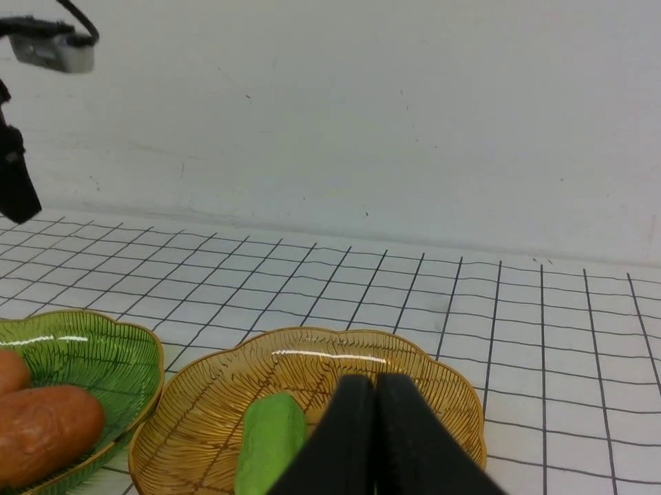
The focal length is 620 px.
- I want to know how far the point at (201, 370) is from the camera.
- approximately 20.6 in
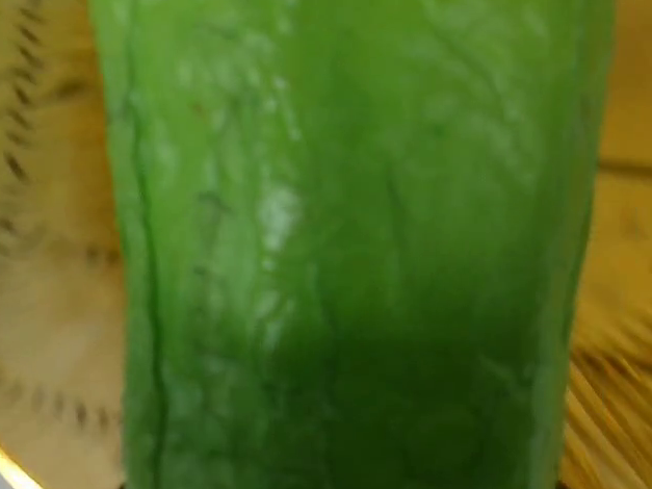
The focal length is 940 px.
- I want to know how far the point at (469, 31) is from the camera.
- approximately 2.8 in
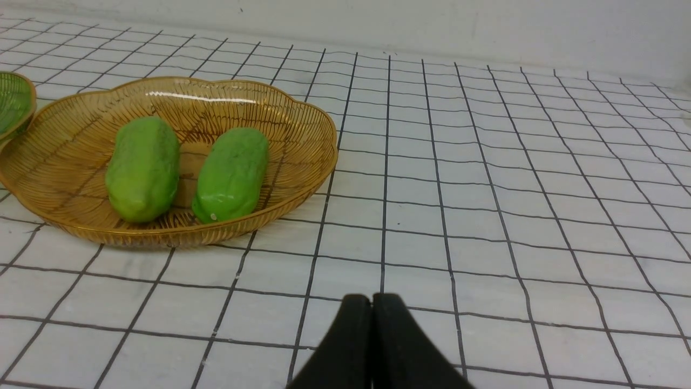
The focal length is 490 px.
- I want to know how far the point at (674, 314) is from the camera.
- approximately 13.1 in
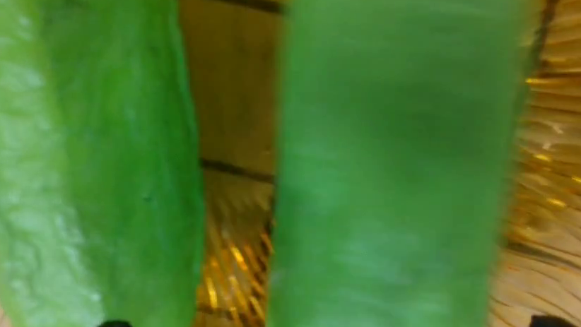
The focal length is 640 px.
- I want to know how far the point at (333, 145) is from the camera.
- approximately 4.2 in
